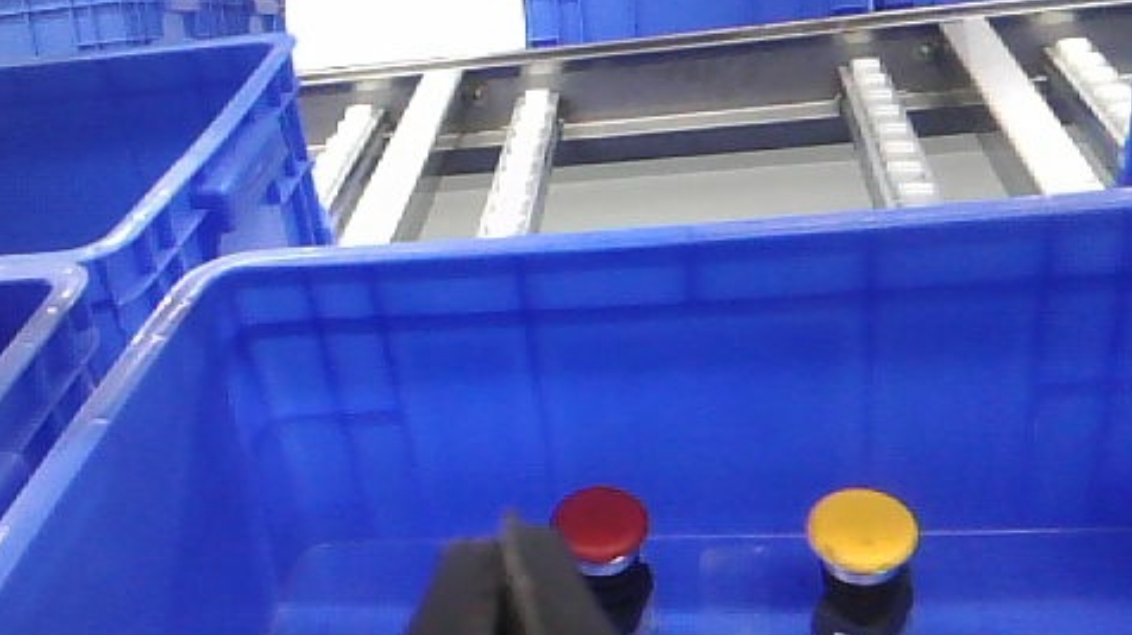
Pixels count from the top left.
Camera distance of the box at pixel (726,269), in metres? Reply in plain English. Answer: From the viewpoint of this photo, the box at pixel (726,269) is 0.472m away.
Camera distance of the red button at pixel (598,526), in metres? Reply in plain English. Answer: From the viewpoint of this photo, the red button at pixel (598,526) is 0.456m away.
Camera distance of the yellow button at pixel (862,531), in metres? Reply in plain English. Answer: From the viewpoint of this photo, the yellow button at pixel (862,531) is 0.433m away.
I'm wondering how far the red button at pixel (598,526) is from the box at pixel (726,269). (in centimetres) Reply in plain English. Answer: The Euclidean distance from the box at pixel (726,269) to the red button at pixel (598,526) measures 11.5cm.
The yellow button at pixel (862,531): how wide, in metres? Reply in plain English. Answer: The yellow button at pixel (862,531) is approximately 0.039m in width.
